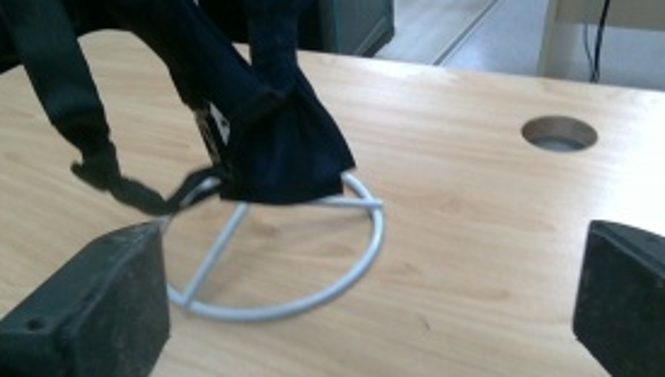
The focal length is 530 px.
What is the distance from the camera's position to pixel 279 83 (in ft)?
0.596

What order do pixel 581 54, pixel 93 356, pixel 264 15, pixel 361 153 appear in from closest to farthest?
pixel 93 356 < pixel 264 15 < pixel 361 153 < pixel 581 54

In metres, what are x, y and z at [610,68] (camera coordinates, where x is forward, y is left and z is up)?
(1.871, -0.975, 0.418)

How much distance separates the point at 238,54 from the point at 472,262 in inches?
6.53

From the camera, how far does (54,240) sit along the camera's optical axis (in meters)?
0.322

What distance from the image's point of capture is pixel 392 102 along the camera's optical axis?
425 mm

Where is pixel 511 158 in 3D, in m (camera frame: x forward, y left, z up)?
(0.346, -0.117, 0.019)

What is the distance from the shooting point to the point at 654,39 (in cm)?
202.0

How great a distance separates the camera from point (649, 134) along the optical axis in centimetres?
35.5

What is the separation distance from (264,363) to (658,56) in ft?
6.947

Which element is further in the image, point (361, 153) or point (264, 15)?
point (361, 153)

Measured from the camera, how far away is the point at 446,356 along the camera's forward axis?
22.9cm

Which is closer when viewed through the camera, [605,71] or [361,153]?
[361,153]

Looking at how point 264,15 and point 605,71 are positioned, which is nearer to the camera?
point 264,15

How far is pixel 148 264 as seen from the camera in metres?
0.088

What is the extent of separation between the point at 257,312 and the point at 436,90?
25.9 cm

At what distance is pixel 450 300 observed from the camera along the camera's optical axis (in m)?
0.254

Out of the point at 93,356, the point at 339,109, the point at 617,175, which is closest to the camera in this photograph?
the point at 93,356

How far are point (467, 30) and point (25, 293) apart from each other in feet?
7.364

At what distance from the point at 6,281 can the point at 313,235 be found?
0.178 meters

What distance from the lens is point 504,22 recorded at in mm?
2298

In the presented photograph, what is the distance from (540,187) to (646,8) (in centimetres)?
121.9

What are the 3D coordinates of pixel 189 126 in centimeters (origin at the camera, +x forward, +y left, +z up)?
(42.2, 11.4, 4.9)
